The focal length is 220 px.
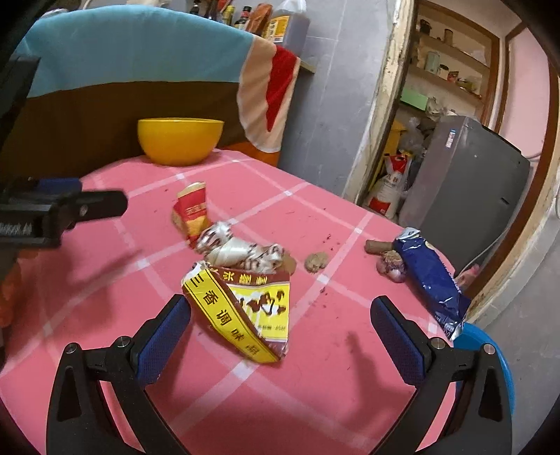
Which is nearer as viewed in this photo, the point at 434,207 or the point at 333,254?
the point at 333,254

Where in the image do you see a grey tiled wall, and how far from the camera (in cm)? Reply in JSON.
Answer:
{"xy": [336, 81], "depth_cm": 51.2}

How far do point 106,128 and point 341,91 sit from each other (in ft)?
1.986

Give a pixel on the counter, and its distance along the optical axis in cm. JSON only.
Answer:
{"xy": [333, 378], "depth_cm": 10.0}

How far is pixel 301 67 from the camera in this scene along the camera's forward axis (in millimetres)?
467

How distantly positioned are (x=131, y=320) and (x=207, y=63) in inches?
14.87

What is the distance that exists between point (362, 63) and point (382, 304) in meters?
0.670

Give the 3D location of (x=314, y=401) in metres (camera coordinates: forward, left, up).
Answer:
(0.087, -0.019, -0.089)

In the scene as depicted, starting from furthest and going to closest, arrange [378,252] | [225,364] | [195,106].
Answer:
[195,106] → [378,252] → [225,364]

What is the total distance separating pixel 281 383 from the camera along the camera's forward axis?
9.4 centimetres

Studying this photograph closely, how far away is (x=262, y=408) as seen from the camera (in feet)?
0.264

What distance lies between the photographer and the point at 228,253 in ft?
0.459

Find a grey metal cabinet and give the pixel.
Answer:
(466,182)

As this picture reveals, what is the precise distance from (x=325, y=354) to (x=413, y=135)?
1.610 metres

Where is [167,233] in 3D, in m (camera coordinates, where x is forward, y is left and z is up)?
(0.173, 0.098, 0.000)

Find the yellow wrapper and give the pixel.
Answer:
(245,312)

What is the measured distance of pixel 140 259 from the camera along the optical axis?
14.0 centimetres

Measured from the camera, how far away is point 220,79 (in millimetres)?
315

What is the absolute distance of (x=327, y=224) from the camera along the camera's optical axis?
0.809ft

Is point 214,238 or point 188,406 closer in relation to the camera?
point 188,406

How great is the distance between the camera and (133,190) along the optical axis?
0.669 ft
